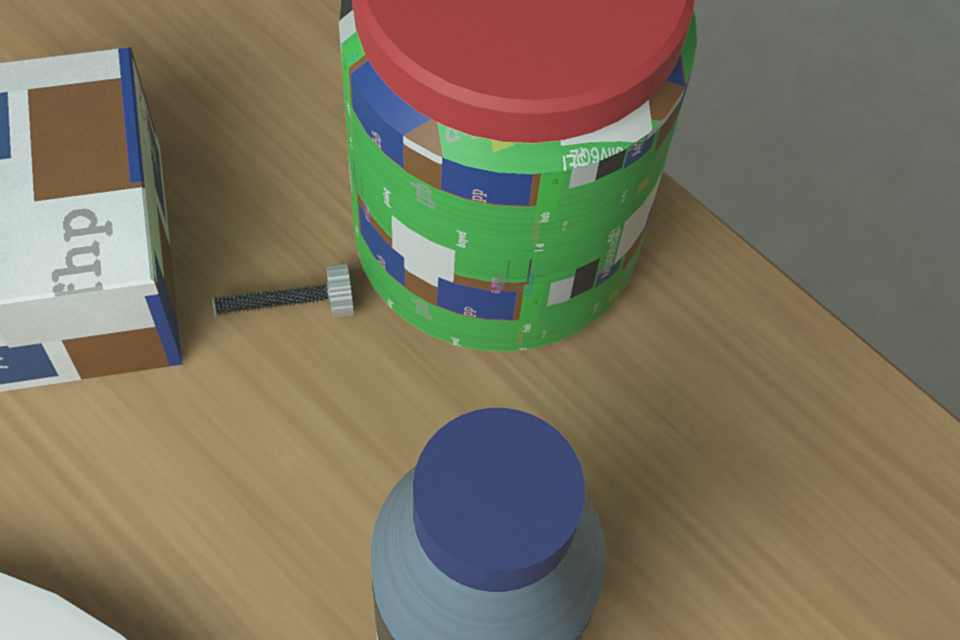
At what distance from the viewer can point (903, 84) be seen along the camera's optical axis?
1328 mm

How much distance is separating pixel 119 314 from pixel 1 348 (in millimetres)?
33

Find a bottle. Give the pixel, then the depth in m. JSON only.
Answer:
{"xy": [489, 537], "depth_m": 0.247}

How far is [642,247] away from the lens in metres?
0.42

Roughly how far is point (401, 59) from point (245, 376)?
0.411ft

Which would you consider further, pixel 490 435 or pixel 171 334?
pixel 171 334

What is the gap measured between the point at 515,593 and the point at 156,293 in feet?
0.46

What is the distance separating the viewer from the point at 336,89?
43.6cm

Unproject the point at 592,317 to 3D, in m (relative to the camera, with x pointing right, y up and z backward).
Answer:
(0.031, 0.001, -0.394)

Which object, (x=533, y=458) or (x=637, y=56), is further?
(x=637, y=56)

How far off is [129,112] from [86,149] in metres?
0.01

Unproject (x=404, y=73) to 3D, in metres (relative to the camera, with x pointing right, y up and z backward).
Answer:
(-0.016, 0.051, -0.301)

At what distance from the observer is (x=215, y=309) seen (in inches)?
15.41

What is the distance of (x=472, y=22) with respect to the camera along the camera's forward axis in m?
0.30

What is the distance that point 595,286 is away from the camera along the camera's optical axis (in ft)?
1.23

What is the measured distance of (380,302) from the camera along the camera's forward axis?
40.5 centimetres

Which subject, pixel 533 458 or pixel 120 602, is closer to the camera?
pixel 533 458

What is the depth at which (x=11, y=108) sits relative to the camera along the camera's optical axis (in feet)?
1.21
